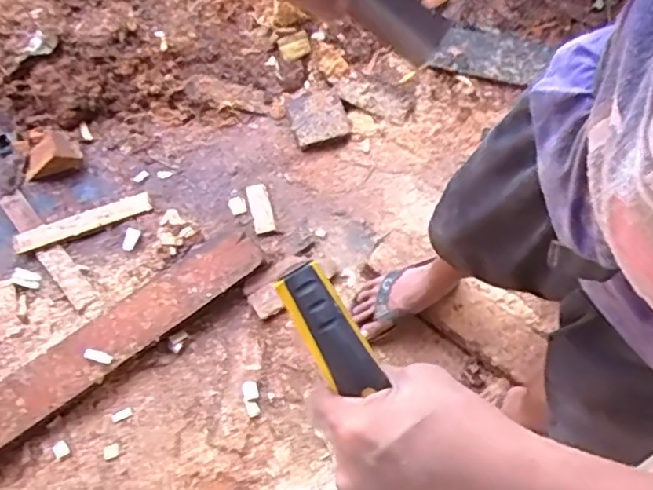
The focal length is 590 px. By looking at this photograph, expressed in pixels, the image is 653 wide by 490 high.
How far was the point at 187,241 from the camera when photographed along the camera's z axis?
4.307 ft

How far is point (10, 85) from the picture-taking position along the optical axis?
4.513ft

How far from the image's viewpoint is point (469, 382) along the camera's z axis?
4.025 ft

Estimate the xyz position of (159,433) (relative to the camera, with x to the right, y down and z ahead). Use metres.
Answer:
(-0.330, 0.373, 1.163)

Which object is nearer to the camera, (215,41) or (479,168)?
(479,168)

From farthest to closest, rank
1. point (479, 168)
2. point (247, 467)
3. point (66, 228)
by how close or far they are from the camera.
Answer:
point (66, 228)
point (247, 467)
point (479, 168)

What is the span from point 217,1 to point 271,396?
908 mm

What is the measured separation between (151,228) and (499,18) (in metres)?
0.980

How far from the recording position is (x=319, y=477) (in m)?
1.134

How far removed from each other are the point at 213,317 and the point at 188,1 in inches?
29.55

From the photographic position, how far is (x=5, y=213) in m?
1.334

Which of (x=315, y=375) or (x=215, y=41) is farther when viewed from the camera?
(x=215, y=41)

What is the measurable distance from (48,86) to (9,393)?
69.6 centimetres

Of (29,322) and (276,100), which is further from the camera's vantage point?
(276,100)

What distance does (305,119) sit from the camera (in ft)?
4.500

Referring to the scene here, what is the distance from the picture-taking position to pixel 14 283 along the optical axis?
126.2 centimetres

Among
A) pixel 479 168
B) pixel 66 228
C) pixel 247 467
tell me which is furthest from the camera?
pixel 66 228

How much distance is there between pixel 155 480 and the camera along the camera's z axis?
112.7cm

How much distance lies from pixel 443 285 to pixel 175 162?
685mm

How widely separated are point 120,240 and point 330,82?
0.618 metres

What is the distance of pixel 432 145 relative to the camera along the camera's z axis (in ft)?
4.583

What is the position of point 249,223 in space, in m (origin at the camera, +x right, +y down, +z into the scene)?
(-0.174, -0.049, 1.325)

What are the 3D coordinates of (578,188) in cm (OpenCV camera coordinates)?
(20.2, -4.5, 47.6)
